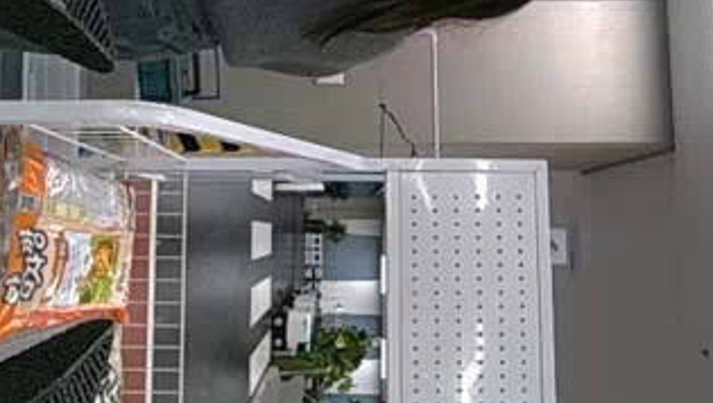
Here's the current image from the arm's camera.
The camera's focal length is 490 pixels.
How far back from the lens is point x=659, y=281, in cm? Approximately 240.2 centimeters.
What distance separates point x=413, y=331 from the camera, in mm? Approximately 585 millimeters.
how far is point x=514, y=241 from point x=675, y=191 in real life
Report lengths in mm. Approximately 2097 millimeters.
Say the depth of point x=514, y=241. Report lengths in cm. Approximately 60.9 centimeters.
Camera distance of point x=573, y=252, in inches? Approximately 126.4 inches.
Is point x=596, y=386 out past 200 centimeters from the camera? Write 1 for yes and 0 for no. 1
